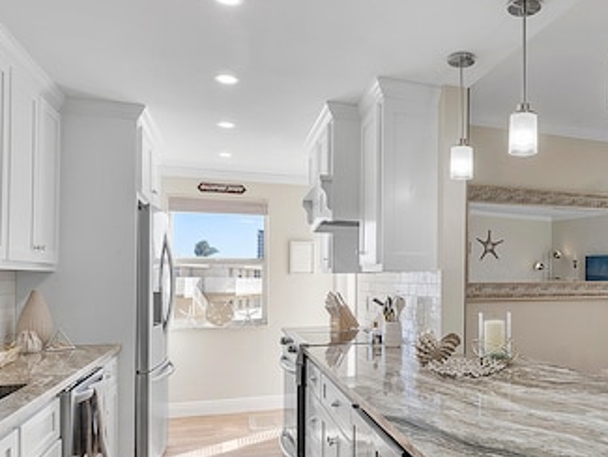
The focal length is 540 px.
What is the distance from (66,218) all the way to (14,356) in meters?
1.02

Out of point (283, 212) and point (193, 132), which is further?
point (283, 212)

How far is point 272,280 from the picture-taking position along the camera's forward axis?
5.57 metres

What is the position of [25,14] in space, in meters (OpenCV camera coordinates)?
(-1.09, -0.86, 2.62)

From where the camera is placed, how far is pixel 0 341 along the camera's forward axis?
131 inches

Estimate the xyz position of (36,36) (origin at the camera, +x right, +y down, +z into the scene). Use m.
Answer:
(-1.14, -0.84, 2.84)

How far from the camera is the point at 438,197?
10.00ft

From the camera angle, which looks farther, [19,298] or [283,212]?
[283,212]

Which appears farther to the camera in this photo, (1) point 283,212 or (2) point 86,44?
(1) point 283,212

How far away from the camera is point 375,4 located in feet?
7.35

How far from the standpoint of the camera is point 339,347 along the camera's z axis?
10.2 feet

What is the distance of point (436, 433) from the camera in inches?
50.2

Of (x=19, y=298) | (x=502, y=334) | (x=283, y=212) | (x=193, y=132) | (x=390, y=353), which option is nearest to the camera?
(x=502, y=334)

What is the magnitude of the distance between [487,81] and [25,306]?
2948 mm

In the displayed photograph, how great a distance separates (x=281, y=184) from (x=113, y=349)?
9.15 feet

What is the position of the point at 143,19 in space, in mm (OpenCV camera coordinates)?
(-635, -861, 2572)

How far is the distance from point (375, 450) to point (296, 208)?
421 cm

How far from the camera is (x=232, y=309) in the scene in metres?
5.55

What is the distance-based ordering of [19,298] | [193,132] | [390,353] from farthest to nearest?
1. [193,132]
2. [19,298]
3. [390,353]

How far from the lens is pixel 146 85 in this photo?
11.2 feet

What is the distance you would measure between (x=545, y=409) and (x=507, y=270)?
2.50 meters

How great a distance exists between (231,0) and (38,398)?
1.63m

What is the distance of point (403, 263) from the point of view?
3021 millimetres
